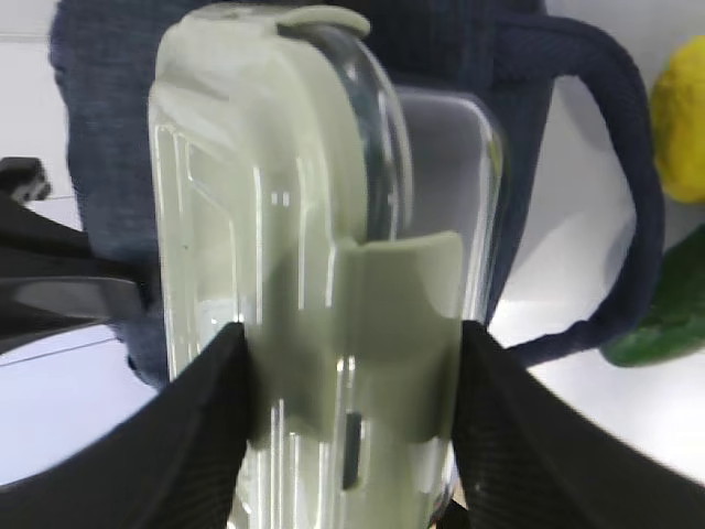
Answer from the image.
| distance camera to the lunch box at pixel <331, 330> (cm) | 9 |
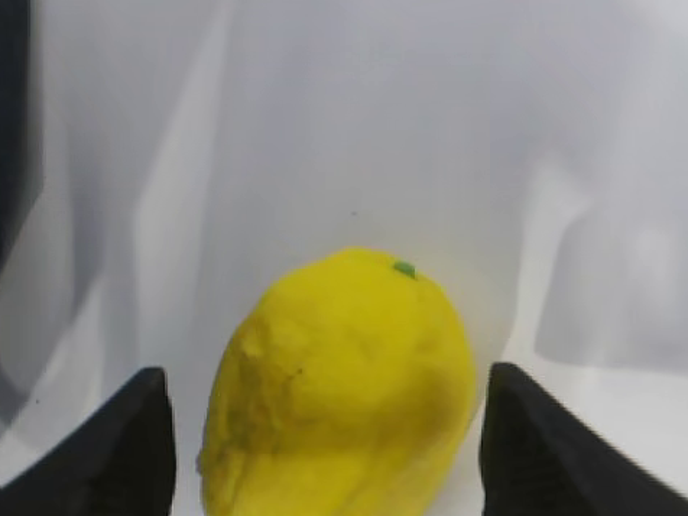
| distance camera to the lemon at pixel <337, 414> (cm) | 12 |
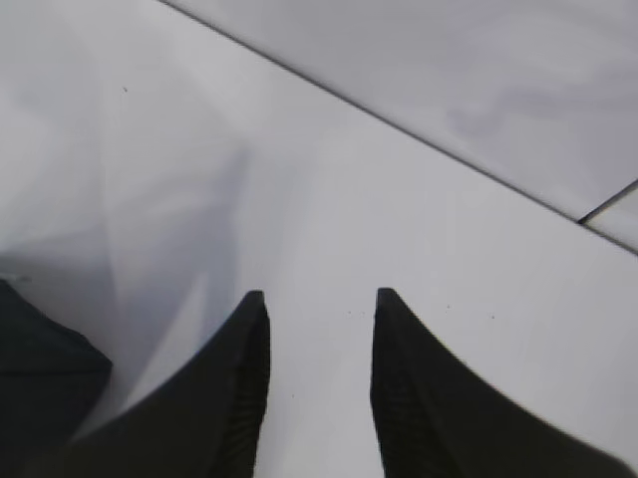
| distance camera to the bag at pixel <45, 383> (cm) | 24 |
